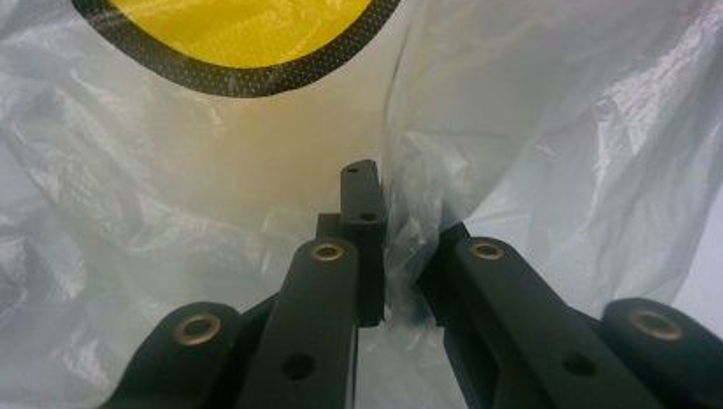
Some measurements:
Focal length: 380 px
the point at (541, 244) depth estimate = 15 centimeters
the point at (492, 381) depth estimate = 6 centimeters
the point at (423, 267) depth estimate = 9 centimeters
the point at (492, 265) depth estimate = 7 centimeters
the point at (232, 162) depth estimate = 15 centimeters
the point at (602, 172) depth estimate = 16 centimeters
